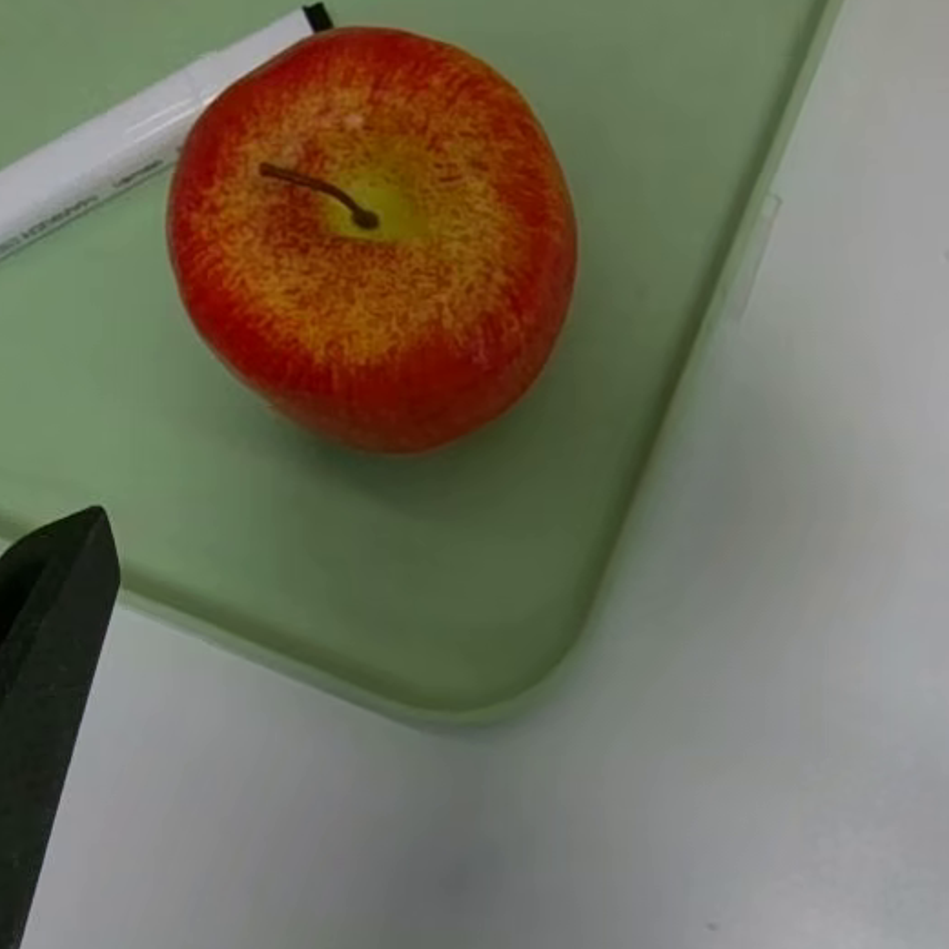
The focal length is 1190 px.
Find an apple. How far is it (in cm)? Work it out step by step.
Location: (372, 237)
Edges: (265, 65), (491, 419)
Size in the image = sqrt((491 - 265)^2 + (419 - 65)^2) = 420 px
Physical size: about 7.6 cm
Distance = focal length * physical size / size in the image = 1190 * 7.6 / 420 = 21.5 cm
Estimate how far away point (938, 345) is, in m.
0.259
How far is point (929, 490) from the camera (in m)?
0.257
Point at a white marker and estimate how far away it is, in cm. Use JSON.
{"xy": [113, 152], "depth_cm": 27.9}
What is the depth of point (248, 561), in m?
0.279
